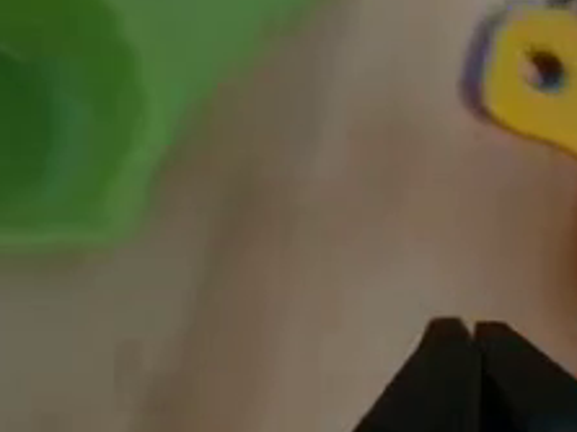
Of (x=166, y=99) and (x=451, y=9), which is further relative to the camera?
(x=451, y=9)

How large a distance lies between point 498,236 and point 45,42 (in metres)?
0.122

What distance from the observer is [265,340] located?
19.7 centimetres

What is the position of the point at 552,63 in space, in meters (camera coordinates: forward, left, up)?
(0.173, -0.056, 0.033)

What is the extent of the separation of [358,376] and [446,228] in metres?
0.046

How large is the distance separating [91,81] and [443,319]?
0.342 ft

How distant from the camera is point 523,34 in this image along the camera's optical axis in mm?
170

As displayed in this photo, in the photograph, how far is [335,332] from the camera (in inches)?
8.00

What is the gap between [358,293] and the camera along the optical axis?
0.678 feet

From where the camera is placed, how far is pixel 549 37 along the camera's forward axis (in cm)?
17.0

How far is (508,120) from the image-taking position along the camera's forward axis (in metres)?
0.166

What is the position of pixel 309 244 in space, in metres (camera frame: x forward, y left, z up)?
(0.205, -0.006, -0.007)

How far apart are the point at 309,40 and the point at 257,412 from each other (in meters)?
0.092

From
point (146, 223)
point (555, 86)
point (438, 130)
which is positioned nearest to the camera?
point (555, 86)

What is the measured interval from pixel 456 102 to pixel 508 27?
58 mm

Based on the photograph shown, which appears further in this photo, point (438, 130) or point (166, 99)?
point (438, 130)

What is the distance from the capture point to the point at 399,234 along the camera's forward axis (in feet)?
0.701

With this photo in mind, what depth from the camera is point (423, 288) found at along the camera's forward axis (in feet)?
0.701

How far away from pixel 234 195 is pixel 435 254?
0.182 ft

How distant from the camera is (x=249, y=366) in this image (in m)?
0.194

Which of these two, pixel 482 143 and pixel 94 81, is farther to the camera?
pixel 482 143

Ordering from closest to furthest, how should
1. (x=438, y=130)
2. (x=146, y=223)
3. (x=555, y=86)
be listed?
1. (x=555, y=86)
2. (x=146, y=223)
3. (x=438, y=130)

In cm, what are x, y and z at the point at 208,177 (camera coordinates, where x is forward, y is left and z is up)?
(19.9, 1.8, 0.9)
